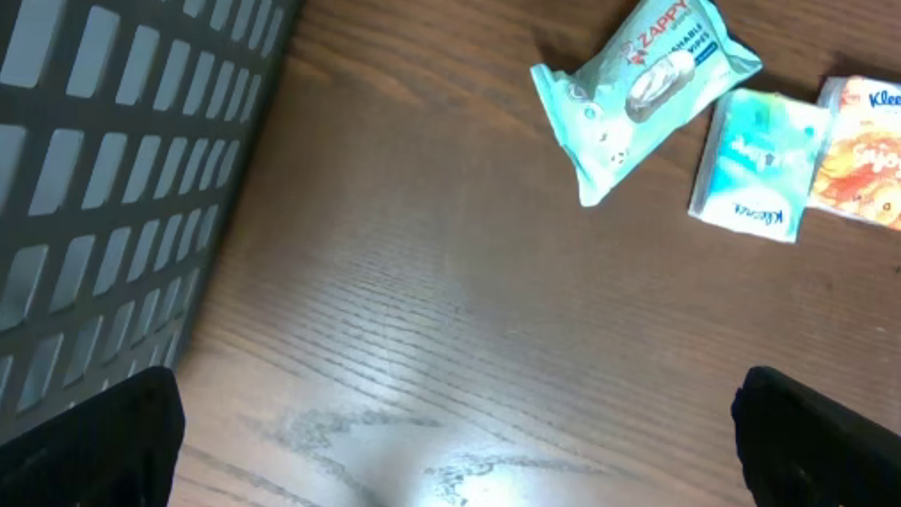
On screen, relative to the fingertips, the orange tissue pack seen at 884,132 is higher.
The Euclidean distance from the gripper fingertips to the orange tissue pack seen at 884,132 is 0.308 metres.
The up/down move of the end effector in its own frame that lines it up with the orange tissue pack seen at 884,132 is 0.028 metres down.
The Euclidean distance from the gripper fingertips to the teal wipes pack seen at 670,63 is 0.252 metres.
